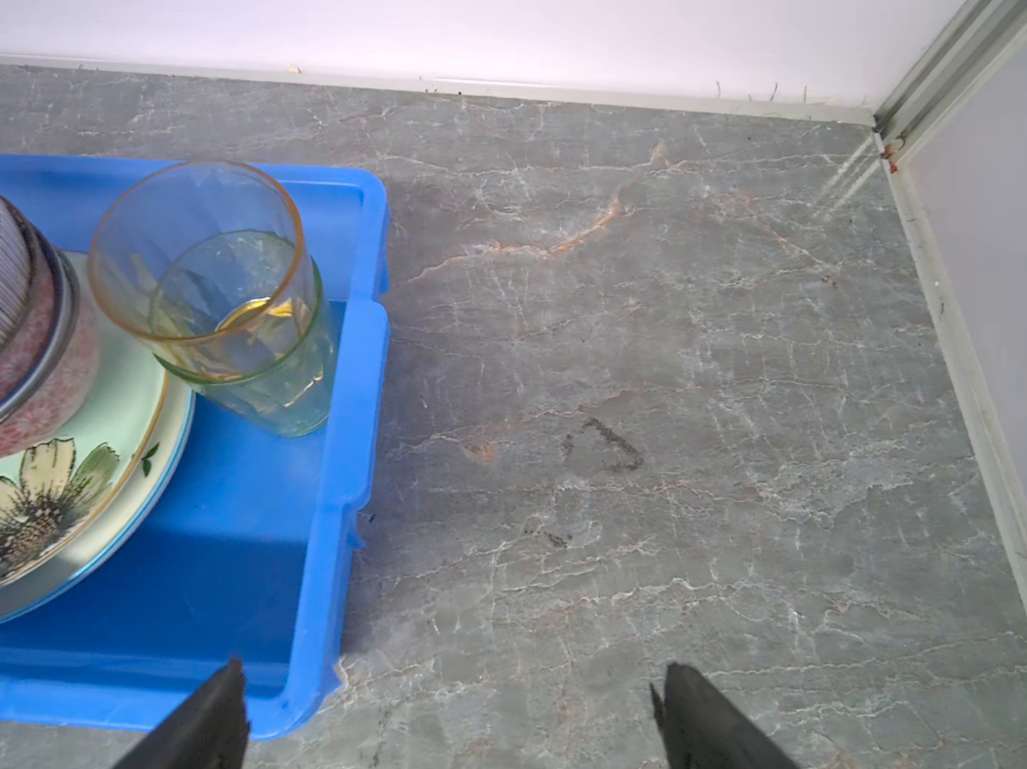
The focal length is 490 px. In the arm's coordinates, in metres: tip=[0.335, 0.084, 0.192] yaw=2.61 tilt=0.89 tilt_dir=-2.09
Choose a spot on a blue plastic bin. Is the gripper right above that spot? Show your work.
Blue plastic bin: pixel (226, 582)
Where the gripper would land: (452, 669)
Offset right in the picture ≈ -0.125 m
Offset up in the picture ≈ 0.041 m
Picture right, in the arm's axes = (cos(yaw), sin(yaw)) = (cos(2.61), sin(2.61)) = (-0.862, 0.507)
Picture up, in the arm's axes = (-sin(yaw), cos(yaw)) = (-0.507, -0.862)
Move = offset right × picture right + offset up × picture up = -0.125 × (-0.862, 0.507) + 0.041 × (-0.507, -0.862) = (0.087, -0.099) m
Goal = tip + move = (0.335, 0.084) + (0.087, -0.099) = (0.422, -0.015) m
Length of the move = √(0.087² + (-0.099)²) = 0.132 m
Lined up (within 0.02 m)? 0.132 ≥ 0.02, so no
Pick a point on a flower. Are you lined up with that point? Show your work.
Flower: pixel (24, 515)
Where the gripper would land: (452, 669)
Offset right in the picture ≈ -0.219 m
Offset up in the picture ≈ 0.068 m
Picture right, in the arm's axes = (cos(yaw), sin(yaw)) = (cos(2.61), sin(2.61)) = (-0.862, 0.507)
Picture up, in the arm's axes = (-sin(yaw), cos(yaw)) = (-0.507, -0.862)
Move = offset right × picture right + offset up × picture up = -0.219 × (-0.862, 0.507) + 0.068 × (-0.507, -0.862) = (0.154, -0.170) m
Goal = tip + move = (0.335, 0.084) + (0.154, -0.170) = (0.489, -0.086) m
Length of the move = √(0.154² + (-0.170)²) = 0.229 m
Lined up (within 0.02 m)? 0.229 ≥ 0.02, so no
